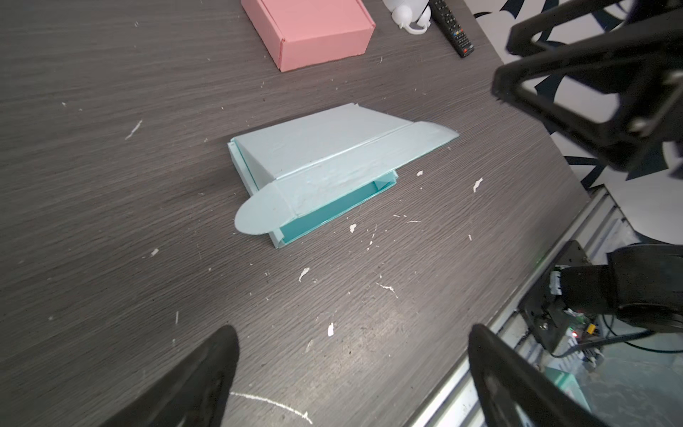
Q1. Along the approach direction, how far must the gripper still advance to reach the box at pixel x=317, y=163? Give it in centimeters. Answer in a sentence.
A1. I'd say 10.3 cm.

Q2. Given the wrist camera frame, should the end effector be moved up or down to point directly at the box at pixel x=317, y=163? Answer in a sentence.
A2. It has to go up to point at the box at pixel x=317, y=163.

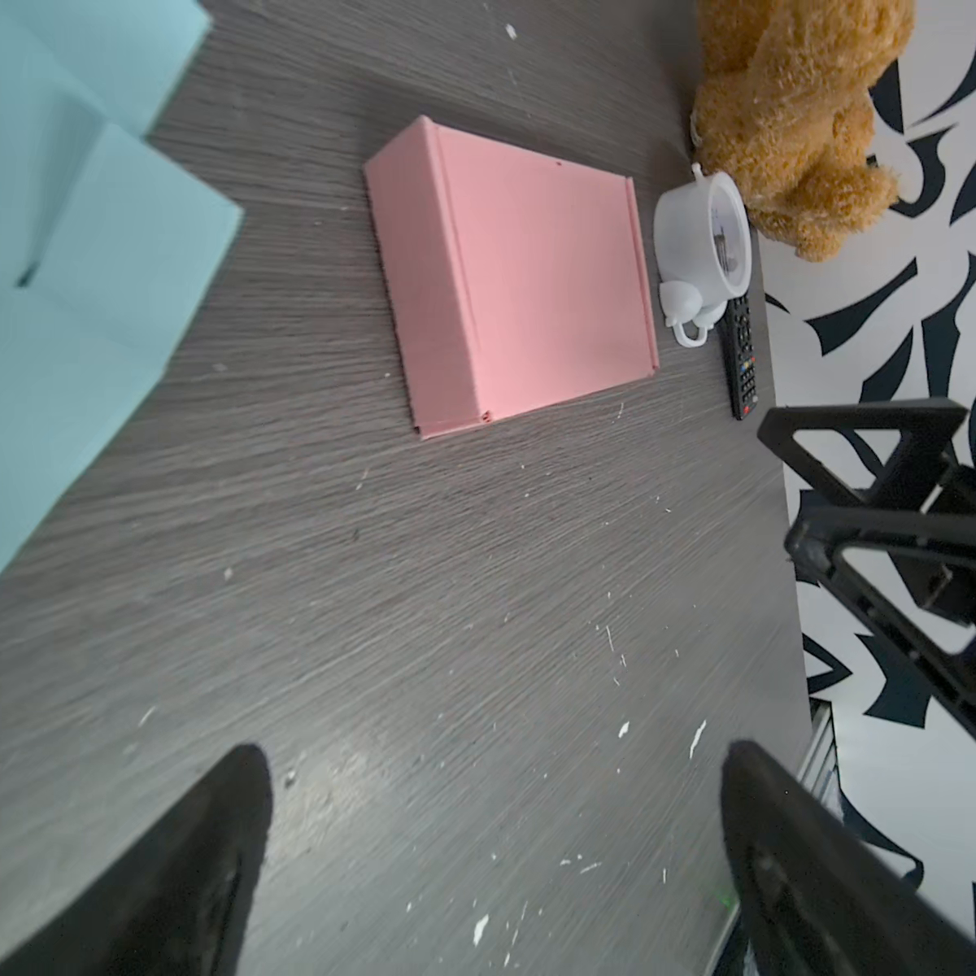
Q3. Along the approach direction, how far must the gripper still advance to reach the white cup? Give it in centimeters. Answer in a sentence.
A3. I'd say 36.0 cm.

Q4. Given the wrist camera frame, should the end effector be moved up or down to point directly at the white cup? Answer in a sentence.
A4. It has to go up to point at the white cup.

